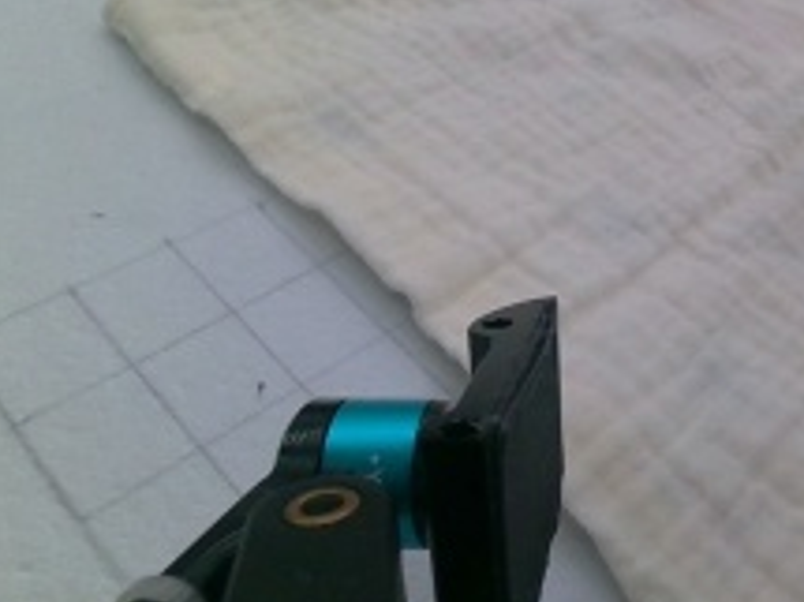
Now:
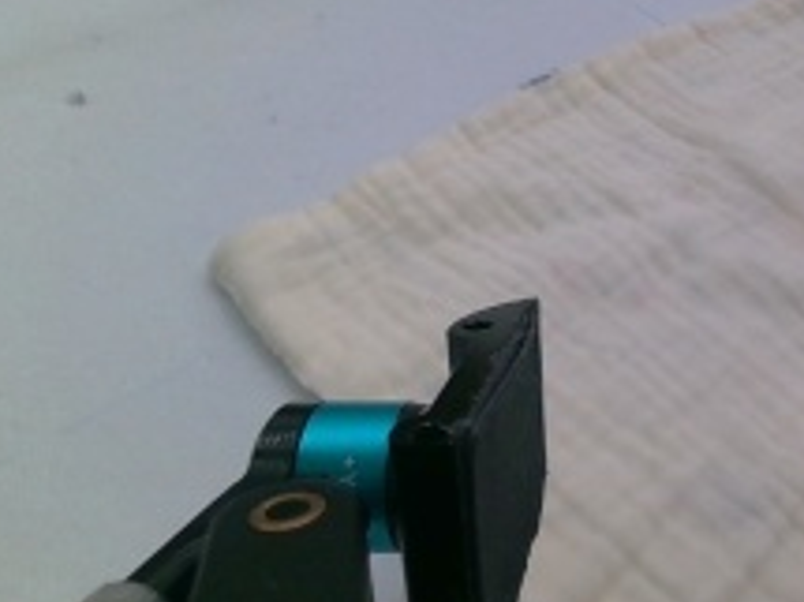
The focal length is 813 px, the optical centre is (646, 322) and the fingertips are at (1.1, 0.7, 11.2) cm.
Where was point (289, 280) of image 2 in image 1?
[185, 26]
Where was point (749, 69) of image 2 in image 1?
out of view
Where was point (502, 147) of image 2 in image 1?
out of view
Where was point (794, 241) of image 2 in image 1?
[701, 28]
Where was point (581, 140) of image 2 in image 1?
out of view
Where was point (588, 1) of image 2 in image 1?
out of view
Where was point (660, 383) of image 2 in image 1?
[554, 127]
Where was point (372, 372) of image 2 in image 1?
[262, 97]
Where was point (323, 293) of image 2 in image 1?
[220, 41]
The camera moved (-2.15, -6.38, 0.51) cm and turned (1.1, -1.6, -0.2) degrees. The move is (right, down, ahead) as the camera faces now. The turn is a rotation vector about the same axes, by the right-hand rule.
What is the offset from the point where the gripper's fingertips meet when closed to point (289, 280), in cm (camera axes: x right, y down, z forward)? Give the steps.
In image 1: (185, 26)
Lens distortion: small
Without the rotation = (185, 26) rotated by (-1.1, 1.6, 0.2) degrees = (218, 46)
Shift in y = 46 - 280 = -234 px
Pixels from centre = 46 - 322 = -276 px
Depth = (focal length * move down - pixels from centre * move ahead) / shift = (813 * (-6.38) - (-276) * 0.51) / (-234) = (-5186.94 - (-140.76)) / (-234) = -5046.18 / (-234) = 21.6 cm
Right of the camera = (x - centre x) * depth / focal length = (289 - 646) * 21.6 / 813 = -9.5 cm
Down from the camera = (y - centre y) * depth / focal length = (280 - 322) * 21.6 / 813 = -1.1 cm
From the fingertips = (right, down, depth) - fingertips = (-9.5, -1.1, 21.6) - (1.1, 0.7, 11.2) = (-10.6, -1.8, 10.4) cm
If I closed now, would that point be between the fingertips? no
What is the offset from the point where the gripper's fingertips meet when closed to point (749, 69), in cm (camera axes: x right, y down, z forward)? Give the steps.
In image 1: out of view, so can't triangulate
Depth by eye: about 32.1 cm
Right of the camera = (x - centre x) * depth / focal length = (749 - 646) * 32.1 / 813 = 4.1 cm
Down from the camera = (y - centre y) * depth / focal length = (69 - 322) * 32.1 / 813 = -10.0 cm
From the fingertips = (right, down, depth) - fingertips = (4.1, -10.0, 32.1) - (1.1, 0.7, 11.2) = (3.0, -10.7, 20.9) cm
If I closed now, would that point be between the fingertips? no
